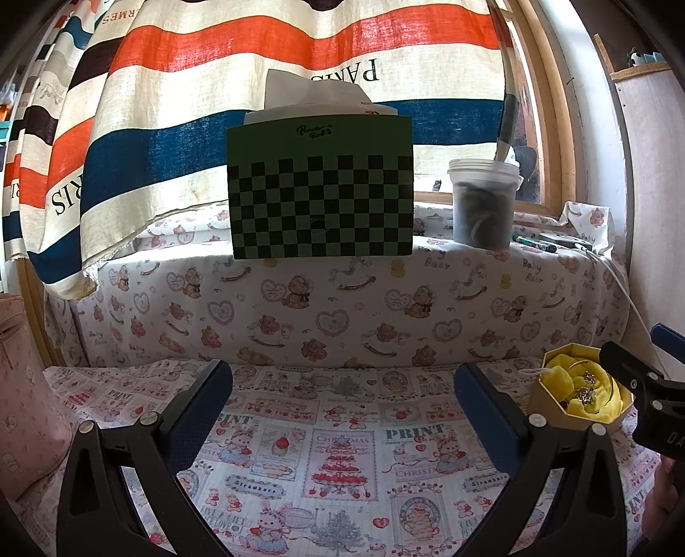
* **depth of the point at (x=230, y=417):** 21.0cm
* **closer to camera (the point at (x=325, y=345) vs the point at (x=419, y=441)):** The point at (x=419, y=441)
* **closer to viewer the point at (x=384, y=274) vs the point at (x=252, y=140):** The point at (x=252, y=140)
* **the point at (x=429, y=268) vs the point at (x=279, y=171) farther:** The point at (x=429, y=268)
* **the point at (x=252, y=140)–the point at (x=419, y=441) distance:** 30.0cm
